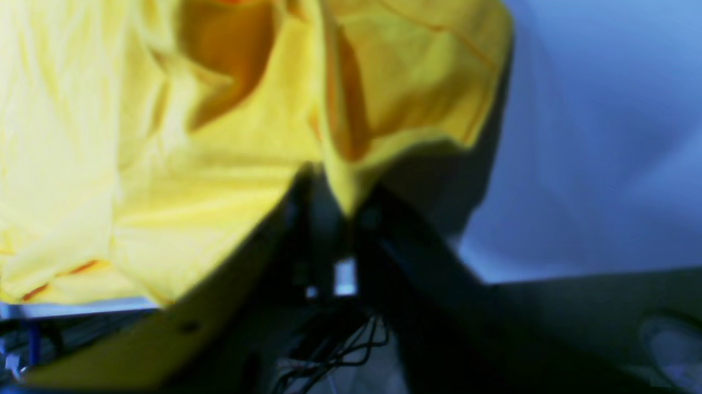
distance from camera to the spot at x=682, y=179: 3.9 in
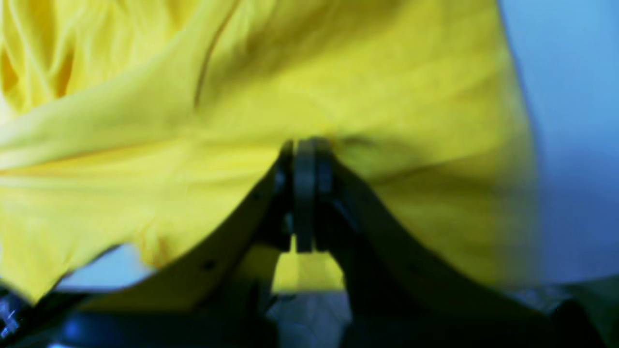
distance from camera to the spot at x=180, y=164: 6.5 in
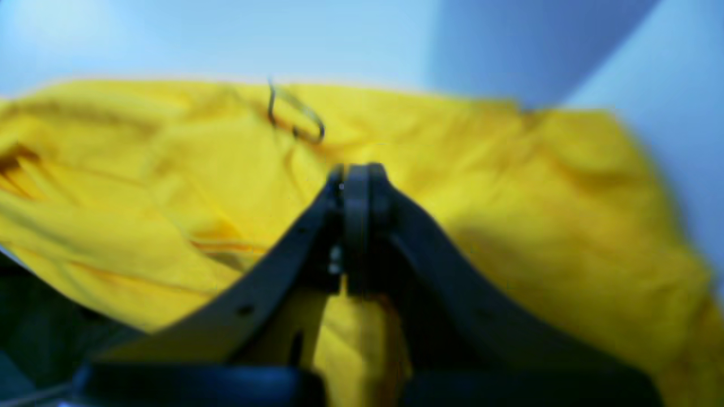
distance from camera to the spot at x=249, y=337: 2.1 in
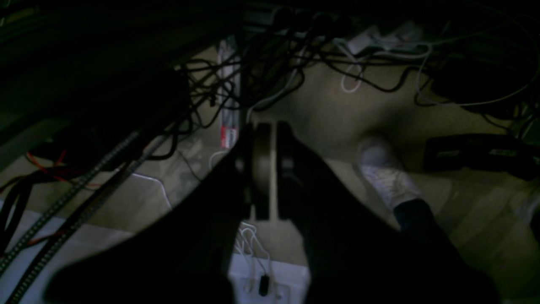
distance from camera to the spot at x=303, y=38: 19.7 in
